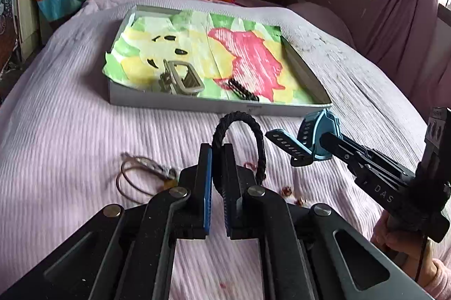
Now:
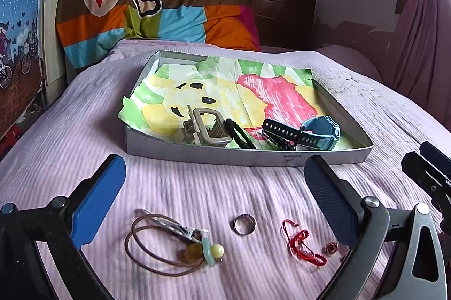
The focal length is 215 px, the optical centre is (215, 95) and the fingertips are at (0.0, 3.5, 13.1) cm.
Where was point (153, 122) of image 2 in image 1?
[131, 74]
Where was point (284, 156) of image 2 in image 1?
[247, 106]
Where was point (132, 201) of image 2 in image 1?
[118, 146]
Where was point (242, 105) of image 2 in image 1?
[211, 57]
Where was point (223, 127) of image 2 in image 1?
[195, 78]
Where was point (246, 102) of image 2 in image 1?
[215, 53]
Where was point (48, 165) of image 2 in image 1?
[44, 122]
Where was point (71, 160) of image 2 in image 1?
[64, 115]
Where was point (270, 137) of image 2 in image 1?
[235, 87]
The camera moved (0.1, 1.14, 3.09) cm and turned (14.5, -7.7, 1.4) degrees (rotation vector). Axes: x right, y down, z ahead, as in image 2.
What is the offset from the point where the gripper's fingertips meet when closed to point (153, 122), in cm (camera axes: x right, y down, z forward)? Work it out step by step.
Match in image 1: (131, 74)
Lens distortion: too large to triangulate
Depth by eye ~ 25.3 cm
Right of the camera ~ -7.6 cm
Down from the camera ~ 3.3 cm
Offset = (right, down, depth) - fingertips = (-7.6, 3.3, 25.3) - (0.0, 3.5, 13.1) = (-7.6, -0.2, 12.2) cm
Between the fingers? no
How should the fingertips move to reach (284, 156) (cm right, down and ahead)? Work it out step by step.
Match in image 1: (247, 106)
Lens distortion: small
With the camera's turn undone = (247, 106) rotated by (-14.5, 7.7, -1.4) degrees = (281, 163)
Parallax in y = 163 - 156 = 7 px, too small to triangulate
Depth by eye ~ 22.2 cm
Right of the camera ~ 7.6 cm
Down from the camera ~ 6.8 cm
Offset = (right, down, depth) - fingertips = (7.6, 6.8, 22.2) - (0.0, 3.5, 13.1) = (7.6, 3.3, 9.1) cm
Between the fingers? no
